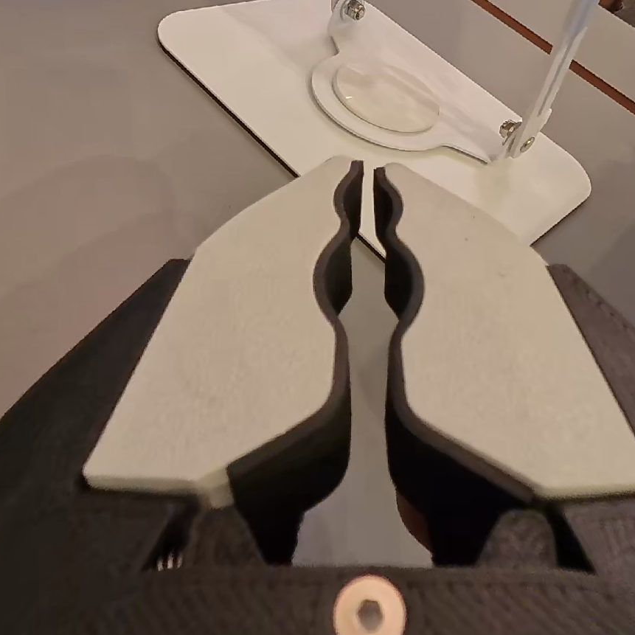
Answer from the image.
[INFO] dist the surface at (296, 528) to the surface at (411, 182): 0.110 m
[INFO] distance from camera to the surface at (296, 528): 0.182 m
[INFO] the surface at (89, 164) observed depth: 0.243 m
